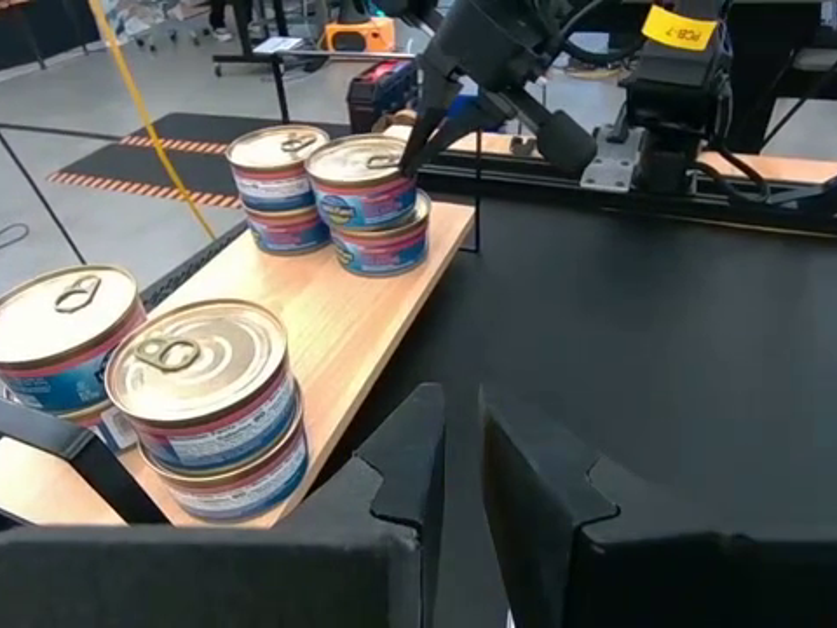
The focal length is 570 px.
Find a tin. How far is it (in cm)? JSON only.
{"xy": [47, 332], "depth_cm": 30.2}
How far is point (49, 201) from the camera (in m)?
2.673
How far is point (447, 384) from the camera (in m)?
0.427
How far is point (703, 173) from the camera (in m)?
0.588
